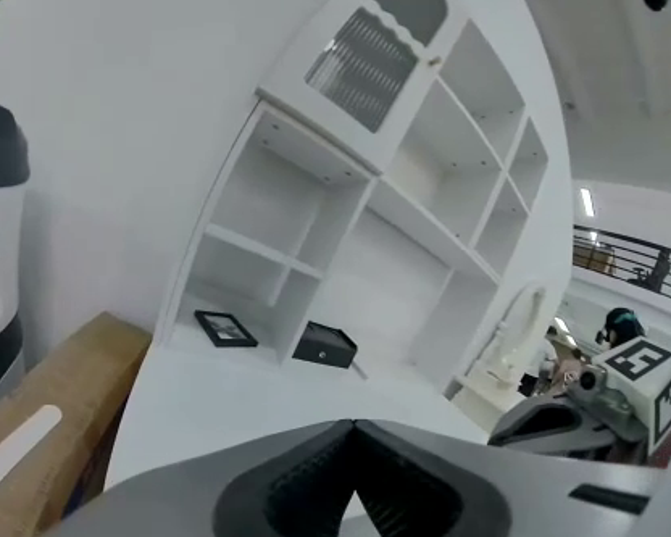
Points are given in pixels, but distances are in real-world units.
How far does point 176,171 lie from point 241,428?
0.610 meters

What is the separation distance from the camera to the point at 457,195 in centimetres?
79.8

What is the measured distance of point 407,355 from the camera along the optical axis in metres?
1.029

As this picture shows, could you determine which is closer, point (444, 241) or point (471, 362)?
point (444, 241)

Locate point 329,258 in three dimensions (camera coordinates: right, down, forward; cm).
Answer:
(-1.2, -2.1, 52.6)

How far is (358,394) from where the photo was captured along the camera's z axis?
0.580 meters

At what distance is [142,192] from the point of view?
0.539 meters

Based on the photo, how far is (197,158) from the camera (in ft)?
1.895

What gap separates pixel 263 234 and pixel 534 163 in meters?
1.141

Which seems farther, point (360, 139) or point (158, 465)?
point (360, 139)

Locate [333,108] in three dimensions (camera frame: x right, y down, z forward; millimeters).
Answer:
(-9, -302, 426)

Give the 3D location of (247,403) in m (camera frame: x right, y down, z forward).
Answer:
(-0.159, 0.233, 0.377)

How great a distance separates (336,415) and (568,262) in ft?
8.117

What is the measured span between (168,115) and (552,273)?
241.4 centimetres

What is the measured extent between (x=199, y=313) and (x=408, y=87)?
726 mm

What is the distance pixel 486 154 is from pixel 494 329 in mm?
1110

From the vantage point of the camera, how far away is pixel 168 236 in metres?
0.587

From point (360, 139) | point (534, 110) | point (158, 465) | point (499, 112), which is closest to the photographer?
point (158, 465)

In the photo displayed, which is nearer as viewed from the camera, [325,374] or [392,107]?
[392,107]

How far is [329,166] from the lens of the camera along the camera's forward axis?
55.7cm

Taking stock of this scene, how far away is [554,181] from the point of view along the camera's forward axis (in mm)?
1264

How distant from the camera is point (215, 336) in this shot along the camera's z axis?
0.512 m

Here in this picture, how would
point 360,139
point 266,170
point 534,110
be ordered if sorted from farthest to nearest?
point 534,110, point 266,170, point 360,139
